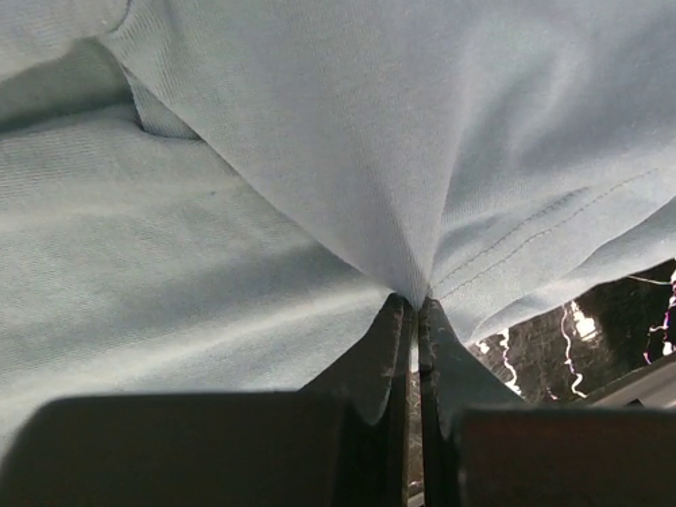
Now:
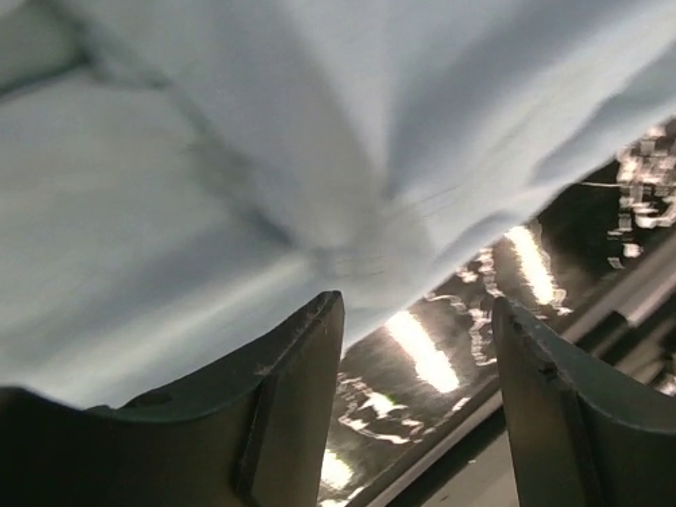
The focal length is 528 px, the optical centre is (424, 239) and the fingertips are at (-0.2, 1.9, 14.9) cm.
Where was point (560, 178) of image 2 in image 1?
[599, 275]
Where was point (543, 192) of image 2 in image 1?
[579, 284]
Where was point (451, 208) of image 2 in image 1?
[474, 288]
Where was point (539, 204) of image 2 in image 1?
[573, 295]
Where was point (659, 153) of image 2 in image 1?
out of view
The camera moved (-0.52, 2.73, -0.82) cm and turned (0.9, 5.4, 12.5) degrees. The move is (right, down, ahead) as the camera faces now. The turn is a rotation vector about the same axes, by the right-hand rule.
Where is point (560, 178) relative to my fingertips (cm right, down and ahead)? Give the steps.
Match in image 1: (599, 275)
Lens distortion: small
With the camera's turn undone = (599, 275) rotated by (-0.9, -5.4, -12.5) degrees = (550, 250)
Disparity in y = 250 − 178 = 72 px
Pixels from centre = 250 − 239 = 11 px
Depth = (focal length × move down − pixels from centre × move ahead) / disparity = (528 × 2.73 − 11 × (-0.82)) / 72 = (1441.44 − (-9.02)) / 72 = 1450.46 / 72 = 20.1 cm
Right of the camera = (x − centre x) × depth / focal length = (560 − 424) × 20.1 / 528 = 5.2 cm
Down from the camera = (y − centre y) × depth / focal length = (178 − 239) × 20.1 / 528 = -2.3 cm
Offset = (right, down, depth) − fingertips = (5.2, -2.3, 20.1) − (-0.2, 1.9, 14.9) = (5.4, -4.2, 5.2) cm
Would closing now pinch that exact spot? no
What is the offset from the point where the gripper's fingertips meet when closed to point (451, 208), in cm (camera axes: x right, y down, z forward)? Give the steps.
Match in image 1: (474, 288)
Lens distortion: small
With the camera's turn undone = (474, 288) rotated by (-0.9, -5.4, -12.5) degrees = (435, 289)
Disparity in y = 289 − 208 = 81 px
Pixels from centre = 289 − 239 = 50 px
Depth = (focal length × move down − pixels from centre × move ahead) / disparity = (528 × 2.73 − 50 × (-0.82)) / 81 = (1441.44 − (-41)) / 81 = 1482.44 / 81 = 18.3 cm
Right of the camera = (x − centre x) × depth / focal length = (451 − 424) × 18.3 / 528 = 0.9 cm
Down from the camera = (y − centre y) × depth / focal length = (208 − 239) × 18.3 / 528 = -1.1 cm
Offset = (right, down, depth) − fingertips = (0.9, -1.1, 18.3) − (-0.2, 1.9, 14.9) = (1.1, -3.0, 3.4) cm
Would closing now pinch that exact spot? no
